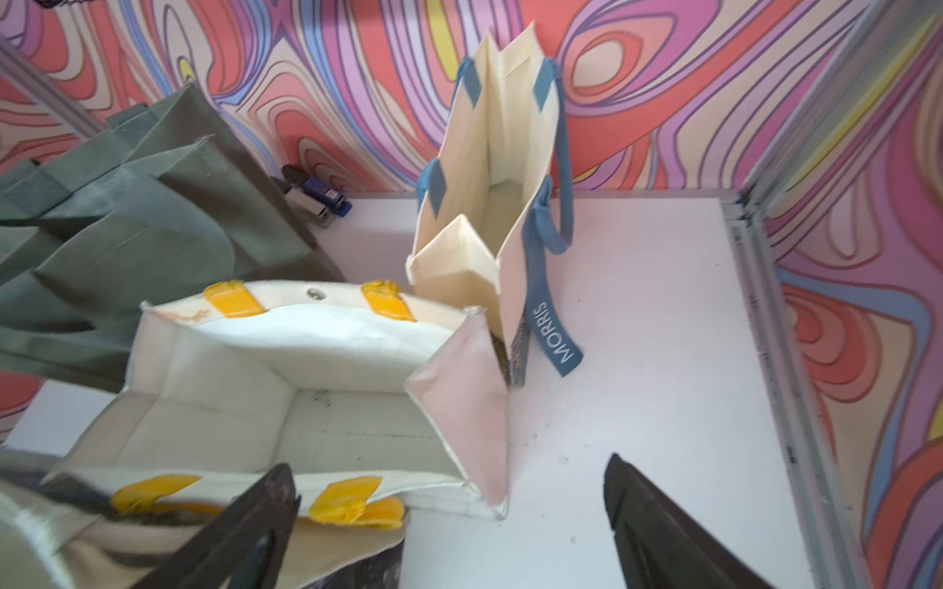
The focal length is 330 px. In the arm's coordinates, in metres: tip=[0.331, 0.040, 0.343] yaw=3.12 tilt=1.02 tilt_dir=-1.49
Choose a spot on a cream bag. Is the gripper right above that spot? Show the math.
Cream bag: pixel (335, 389)
Spot straight below the gripper: (502, 504)
Error right in the picture ≈ -0.231 m
Error up in the picture ≈ 0.131 m
Picture right, in the arm's axes = (cos(yaw), sin(yaw)) = (cos(3.12), sin(3.12)) = (-1.000, 0.022)
Picture up, in the arm's axes = (-sin(yaw), cos(yaw)) = (-0.022, -1.000)
Move = error right * picture right + error up * picture up = -0.231 * (-1.000, 0.022) + 0.131 * (-0.022, -1.000) = (0.228, -0.136) m
New position = tip + move = (0.331, 0.040) + (0.228, -0.136) = (0.559, -0.096) m
Length of the move = sqrt(0.228^2 + (-0.136)^2) = 0.265 m
Lined up (within 0.02 m)? 0.265 >= 0.02, so no
